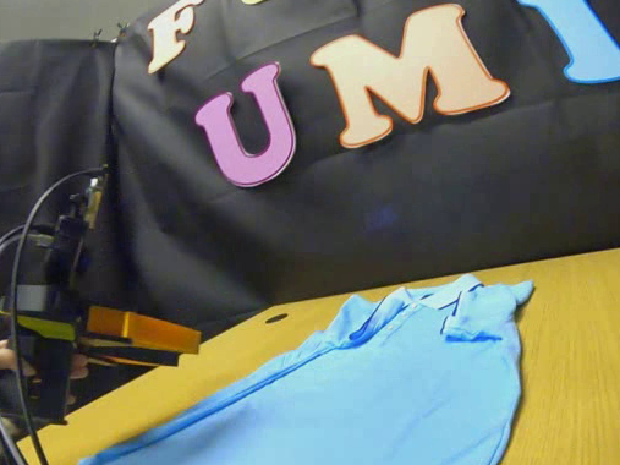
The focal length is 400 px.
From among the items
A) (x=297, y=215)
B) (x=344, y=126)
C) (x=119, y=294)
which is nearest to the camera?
(x=344, y=126)

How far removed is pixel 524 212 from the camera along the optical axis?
661mm

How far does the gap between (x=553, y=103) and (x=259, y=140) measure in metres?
0.636

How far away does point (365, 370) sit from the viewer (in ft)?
1.252

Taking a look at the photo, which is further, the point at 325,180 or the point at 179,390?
the point at 325,180

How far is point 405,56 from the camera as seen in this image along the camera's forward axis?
0.736 m

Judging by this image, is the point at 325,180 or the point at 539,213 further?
the point at 325,180

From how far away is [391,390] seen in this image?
1.024ft

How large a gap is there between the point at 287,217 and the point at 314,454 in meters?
0.718

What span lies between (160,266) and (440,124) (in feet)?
2.820

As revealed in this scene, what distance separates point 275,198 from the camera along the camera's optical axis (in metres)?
0.929

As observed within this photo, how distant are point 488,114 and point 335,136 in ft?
1.056

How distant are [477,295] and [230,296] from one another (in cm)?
72.6

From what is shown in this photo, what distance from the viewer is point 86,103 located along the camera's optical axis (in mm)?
1027

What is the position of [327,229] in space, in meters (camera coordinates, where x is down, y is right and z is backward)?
(-0.008, 0.038, -0.883)

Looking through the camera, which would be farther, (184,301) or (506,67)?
(184,301)

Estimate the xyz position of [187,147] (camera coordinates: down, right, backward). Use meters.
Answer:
(-0.276, -0.338, -1.029)

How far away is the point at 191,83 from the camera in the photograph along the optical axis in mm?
995

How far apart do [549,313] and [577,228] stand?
0.348 metres

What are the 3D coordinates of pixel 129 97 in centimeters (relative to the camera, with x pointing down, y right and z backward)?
(-51.1, -57.9, -108.4)

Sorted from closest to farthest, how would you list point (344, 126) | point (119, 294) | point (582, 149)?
point (582, 149) → point (344, 126) → point (119, 294)

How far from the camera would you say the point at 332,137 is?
83.7cm

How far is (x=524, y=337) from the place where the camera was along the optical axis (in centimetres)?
33.2
